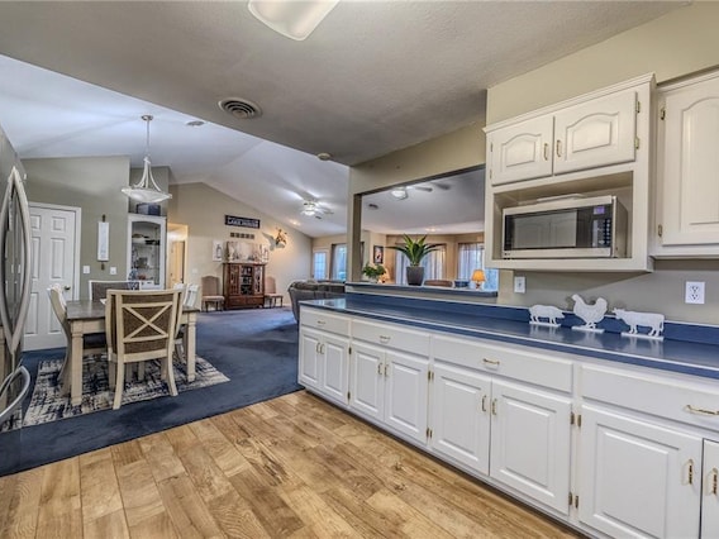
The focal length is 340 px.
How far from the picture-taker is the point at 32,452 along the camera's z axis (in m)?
2.23

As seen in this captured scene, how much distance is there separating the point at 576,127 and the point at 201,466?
2.84 m

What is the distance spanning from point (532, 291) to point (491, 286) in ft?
3.10

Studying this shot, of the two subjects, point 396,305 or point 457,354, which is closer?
point 457,354

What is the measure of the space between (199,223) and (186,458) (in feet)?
27.0

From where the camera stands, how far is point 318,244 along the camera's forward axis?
11953 mm

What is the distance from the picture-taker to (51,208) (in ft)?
16.3

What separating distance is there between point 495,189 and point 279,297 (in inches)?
370

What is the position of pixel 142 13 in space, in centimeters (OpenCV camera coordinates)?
(-103, -122, 168)

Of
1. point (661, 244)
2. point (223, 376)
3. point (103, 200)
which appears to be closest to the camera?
point (661, 244)

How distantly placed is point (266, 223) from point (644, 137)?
1020 cm

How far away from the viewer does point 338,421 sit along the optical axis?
2.63 m

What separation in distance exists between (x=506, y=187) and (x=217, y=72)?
191cm

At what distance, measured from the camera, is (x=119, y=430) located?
253 cm

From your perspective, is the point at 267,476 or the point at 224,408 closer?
the point at 267,476

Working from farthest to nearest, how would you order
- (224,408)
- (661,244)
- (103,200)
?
(103,200) > (224,408) > (661,244)

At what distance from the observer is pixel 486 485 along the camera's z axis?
6.02ft

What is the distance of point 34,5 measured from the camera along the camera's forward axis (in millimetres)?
1682

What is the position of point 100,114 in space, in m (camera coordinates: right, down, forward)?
(-2.94, -1.77, 4.05)

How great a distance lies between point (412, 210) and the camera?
7.83 meters

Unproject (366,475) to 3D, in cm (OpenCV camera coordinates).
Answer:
(4, 118, 196)

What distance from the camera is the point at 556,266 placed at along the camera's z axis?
1.82 meters

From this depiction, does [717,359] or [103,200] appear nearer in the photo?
[717,359]
